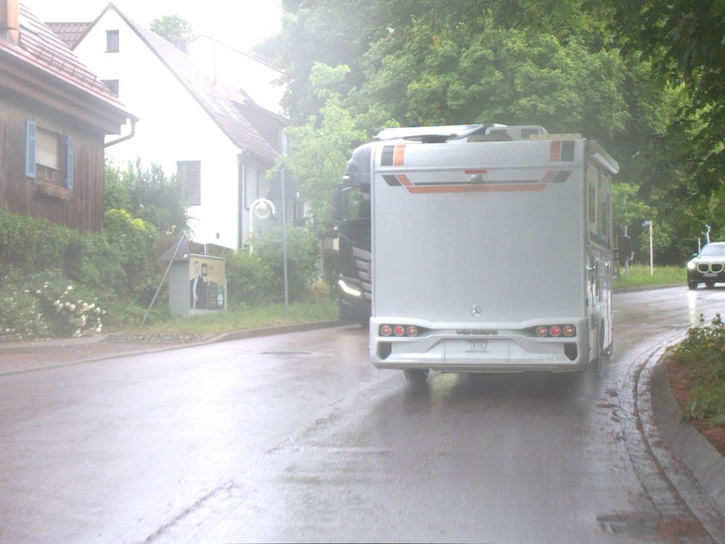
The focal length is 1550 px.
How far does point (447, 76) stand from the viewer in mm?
42380

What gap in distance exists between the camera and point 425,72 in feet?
142

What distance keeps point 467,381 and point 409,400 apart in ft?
2.05

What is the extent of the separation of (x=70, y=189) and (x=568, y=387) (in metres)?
17.5

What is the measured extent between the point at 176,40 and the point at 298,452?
139ft

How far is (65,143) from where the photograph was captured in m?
33.0

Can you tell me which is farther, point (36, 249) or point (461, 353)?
point (36, 249)

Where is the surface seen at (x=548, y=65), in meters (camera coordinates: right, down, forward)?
(4.97, -5.49, 41.65)

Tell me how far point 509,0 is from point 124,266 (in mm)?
18179

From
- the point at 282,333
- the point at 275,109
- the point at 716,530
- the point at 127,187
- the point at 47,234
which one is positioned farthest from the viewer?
the point at 275,109

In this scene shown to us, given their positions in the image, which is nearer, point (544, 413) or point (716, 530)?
point (716, 530)

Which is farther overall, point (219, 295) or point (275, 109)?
point (275, 109)

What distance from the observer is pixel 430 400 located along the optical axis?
1544 cm

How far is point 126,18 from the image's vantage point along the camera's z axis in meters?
48.5

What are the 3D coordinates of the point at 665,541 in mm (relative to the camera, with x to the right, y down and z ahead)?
(1654, 1461, 8499)

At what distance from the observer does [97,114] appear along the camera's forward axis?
33576 millimetres

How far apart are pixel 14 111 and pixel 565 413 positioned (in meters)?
17.8

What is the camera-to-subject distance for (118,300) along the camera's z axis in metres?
31.6

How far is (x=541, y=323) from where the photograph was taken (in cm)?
1524

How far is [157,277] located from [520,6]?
72.3ft

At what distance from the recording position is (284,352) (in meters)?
22.7

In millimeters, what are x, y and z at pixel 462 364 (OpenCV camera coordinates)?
(989, 907, 15377)

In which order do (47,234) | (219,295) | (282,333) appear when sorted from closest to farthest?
1. (282,333)
2. (47,234)
3. (219,295)
